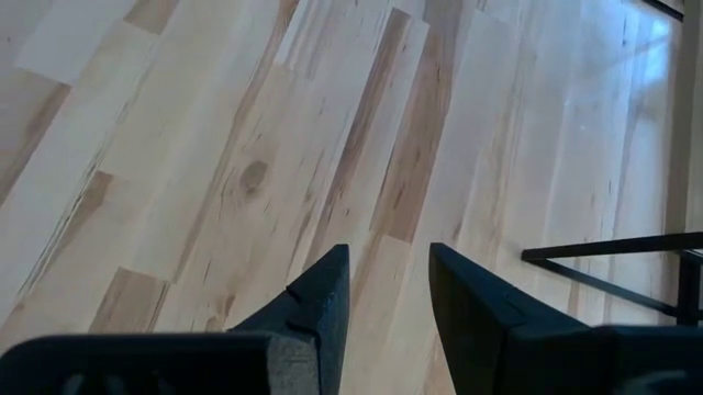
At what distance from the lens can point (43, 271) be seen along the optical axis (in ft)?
0.838

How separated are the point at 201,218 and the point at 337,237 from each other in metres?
0.113

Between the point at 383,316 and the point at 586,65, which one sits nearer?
the point at 383,316

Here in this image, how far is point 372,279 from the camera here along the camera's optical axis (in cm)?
31.5

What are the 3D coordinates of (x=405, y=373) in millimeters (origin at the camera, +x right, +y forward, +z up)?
(41, 307, -151)

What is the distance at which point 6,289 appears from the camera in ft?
0.815

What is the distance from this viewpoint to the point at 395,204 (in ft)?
1.092

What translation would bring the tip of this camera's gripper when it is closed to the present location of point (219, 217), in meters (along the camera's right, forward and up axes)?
(-0.125, 0.183, 0.003)

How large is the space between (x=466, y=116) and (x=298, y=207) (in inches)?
7.79

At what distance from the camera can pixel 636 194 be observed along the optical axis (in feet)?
1.344

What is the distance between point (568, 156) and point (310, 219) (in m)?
0.295

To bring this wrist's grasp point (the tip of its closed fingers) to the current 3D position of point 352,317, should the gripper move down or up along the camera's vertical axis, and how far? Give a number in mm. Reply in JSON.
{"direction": "down", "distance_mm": 83}

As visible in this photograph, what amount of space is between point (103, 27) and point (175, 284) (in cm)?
22.3

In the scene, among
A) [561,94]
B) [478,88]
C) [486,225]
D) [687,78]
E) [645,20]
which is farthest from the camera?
[645,20]

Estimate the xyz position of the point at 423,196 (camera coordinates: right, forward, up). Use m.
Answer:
(0.062, 0.341, 0.002)

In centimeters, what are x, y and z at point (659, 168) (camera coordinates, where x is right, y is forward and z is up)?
(36.3, 42.6, 3.7)

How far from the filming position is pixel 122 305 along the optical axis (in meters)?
0.264

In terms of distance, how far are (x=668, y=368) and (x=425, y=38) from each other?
38.8 cm

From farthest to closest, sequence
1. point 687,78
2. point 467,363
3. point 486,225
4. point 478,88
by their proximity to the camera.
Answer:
point 478,88 > point 486,225 > point 687,78 > point 467,363

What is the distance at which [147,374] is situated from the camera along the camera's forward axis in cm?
3.6

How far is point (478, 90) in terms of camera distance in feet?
1.245

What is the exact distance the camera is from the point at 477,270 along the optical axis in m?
0.085

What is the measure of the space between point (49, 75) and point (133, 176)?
103mm

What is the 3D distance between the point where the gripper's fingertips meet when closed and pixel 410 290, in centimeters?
22.5

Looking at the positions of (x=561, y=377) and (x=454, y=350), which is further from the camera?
(x=454, y=350)

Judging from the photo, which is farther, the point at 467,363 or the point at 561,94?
the point at 561,94

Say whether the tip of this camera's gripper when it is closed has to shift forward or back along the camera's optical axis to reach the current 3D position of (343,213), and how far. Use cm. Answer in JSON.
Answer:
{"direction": "forward", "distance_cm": 21.0}
